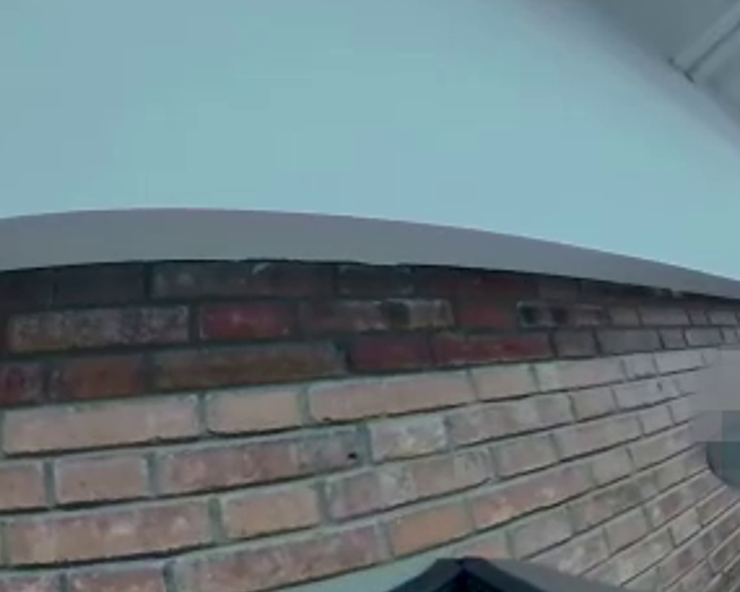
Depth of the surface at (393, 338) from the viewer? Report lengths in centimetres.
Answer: About 53.8 cm.
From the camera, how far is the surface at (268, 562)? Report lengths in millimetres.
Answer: 365 mm, roughly.
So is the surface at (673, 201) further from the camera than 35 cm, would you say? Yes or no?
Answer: yes
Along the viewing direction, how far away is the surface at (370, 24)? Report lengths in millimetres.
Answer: About 651 mm.
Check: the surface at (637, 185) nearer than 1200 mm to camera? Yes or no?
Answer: yes
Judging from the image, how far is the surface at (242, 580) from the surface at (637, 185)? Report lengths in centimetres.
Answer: About 97.9 cm apart.
